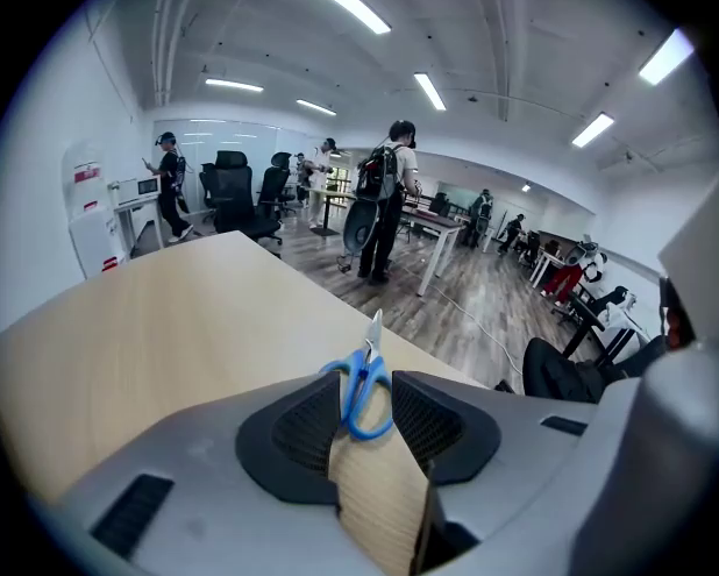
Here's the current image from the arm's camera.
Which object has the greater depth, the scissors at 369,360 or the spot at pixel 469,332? the spot at pixel 469,332
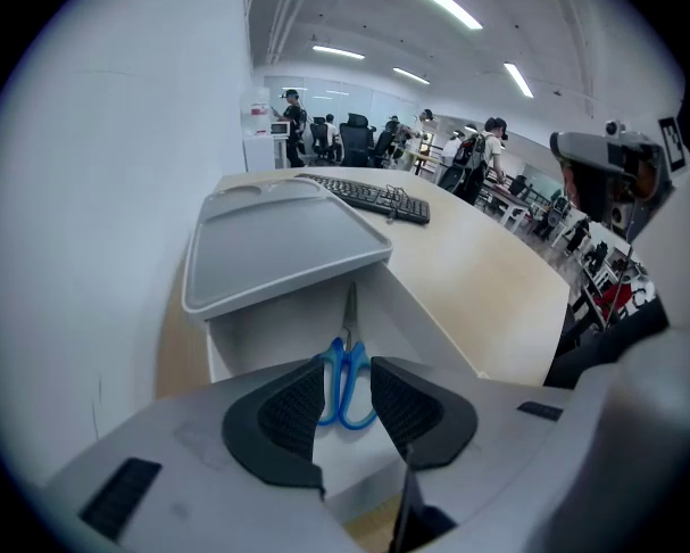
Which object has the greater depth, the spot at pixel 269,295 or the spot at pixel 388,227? the spot at pixel 388,227
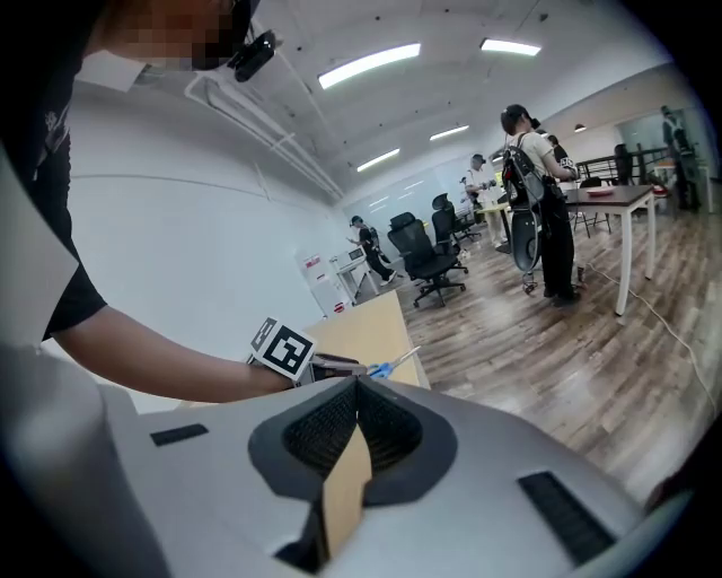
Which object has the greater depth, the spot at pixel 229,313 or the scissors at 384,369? the spot at pixel 229,313
